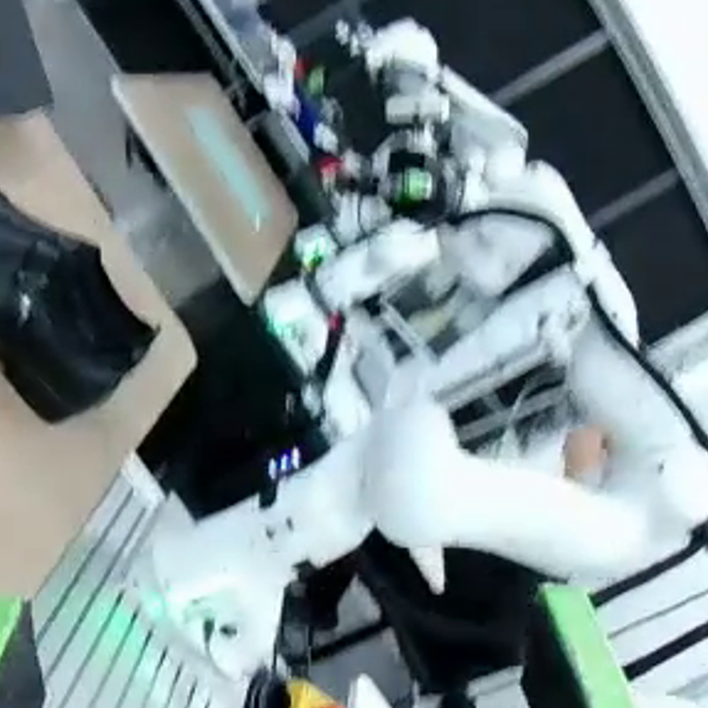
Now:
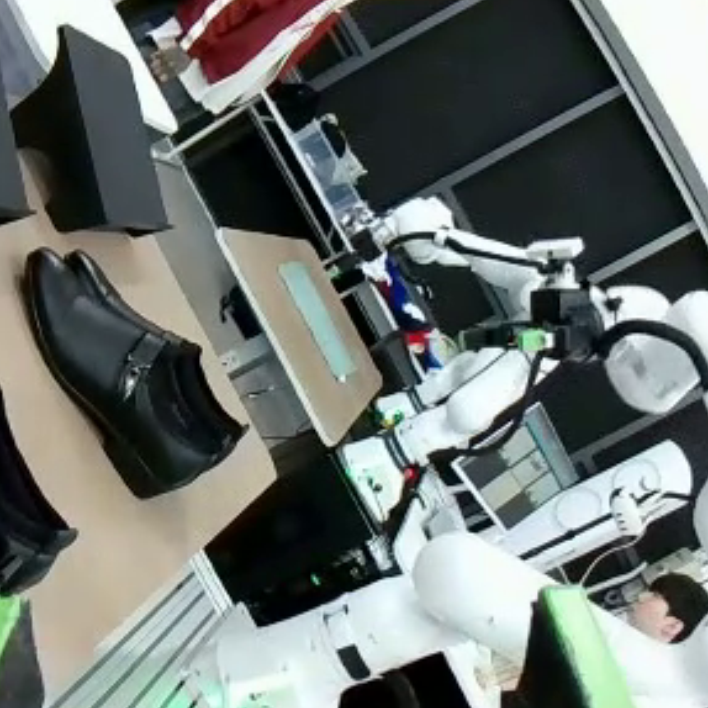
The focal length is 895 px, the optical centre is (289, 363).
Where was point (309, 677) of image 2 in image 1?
[251, 575]
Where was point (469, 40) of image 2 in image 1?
out of view
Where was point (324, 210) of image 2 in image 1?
[223, 35]
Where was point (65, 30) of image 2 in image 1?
out of view
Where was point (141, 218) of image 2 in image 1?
[23, 102]
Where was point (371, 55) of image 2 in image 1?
out of view
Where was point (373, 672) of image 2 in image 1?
[316, 557]
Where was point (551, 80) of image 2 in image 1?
out of view
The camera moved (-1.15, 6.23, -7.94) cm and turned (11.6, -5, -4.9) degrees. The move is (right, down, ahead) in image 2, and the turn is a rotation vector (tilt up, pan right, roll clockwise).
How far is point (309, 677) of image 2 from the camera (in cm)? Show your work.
In image 1: (251, 575)
Lens distortion: too large to triangulate
Depth by eye ≈ 104.7 cm
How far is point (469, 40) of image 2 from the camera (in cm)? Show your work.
In image 1: out of view, so can't triangulate
Depth by eye ≈ 454.5 cm
